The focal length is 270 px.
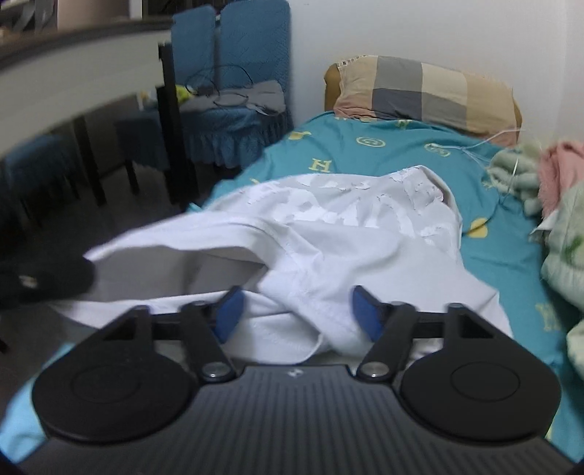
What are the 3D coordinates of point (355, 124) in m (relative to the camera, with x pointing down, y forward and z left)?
(-0.298, 0.736, -0.171)

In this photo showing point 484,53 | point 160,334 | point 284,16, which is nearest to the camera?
point 160,334

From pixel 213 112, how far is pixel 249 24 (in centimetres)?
54.5

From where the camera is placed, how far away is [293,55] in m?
1.07

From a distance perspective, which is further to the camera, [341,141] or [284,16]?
[284,16]

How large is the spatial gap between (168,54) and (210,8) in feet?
2.33

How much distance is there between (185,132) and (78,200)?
94.3cm

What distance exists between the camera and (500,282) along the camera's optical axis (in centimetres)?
26.7

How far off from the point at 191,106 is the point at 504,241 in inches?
41.02

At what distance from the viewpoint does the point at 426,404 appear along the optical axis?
4.2 cm

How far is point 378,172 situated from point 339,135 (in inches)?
8.10

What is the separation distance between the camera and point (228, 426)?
0.128ft

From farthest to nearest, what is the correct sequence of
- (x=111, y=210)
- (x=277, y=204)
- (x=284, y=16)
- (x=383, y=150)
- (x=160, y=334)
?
(x=111, y=210) > (x=284, y=16) > (x=383, y=150) > (x=277, y=204) > (x=160, y=334)

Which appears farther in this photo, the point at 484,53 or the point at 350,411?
the point at 484,53

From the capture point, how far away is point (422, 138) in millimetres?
647

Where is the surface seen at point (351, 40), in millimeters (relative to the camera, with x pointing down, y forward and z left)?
(-788, 932, -231)

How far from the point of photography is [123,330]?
0.231 feet

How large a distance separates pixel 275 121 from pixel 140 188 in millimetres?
827

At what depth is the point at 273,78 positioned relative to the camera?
1103 millimetres

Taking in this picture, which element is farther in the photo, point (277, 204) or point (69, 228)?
point (69, 228)

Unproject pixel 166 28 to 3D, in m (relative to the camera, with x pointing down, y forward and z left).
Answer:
(-0.522, 0.509, 0.343)

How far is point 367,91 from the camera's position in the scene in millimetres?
809

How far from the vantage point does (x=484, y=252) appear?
0.31m
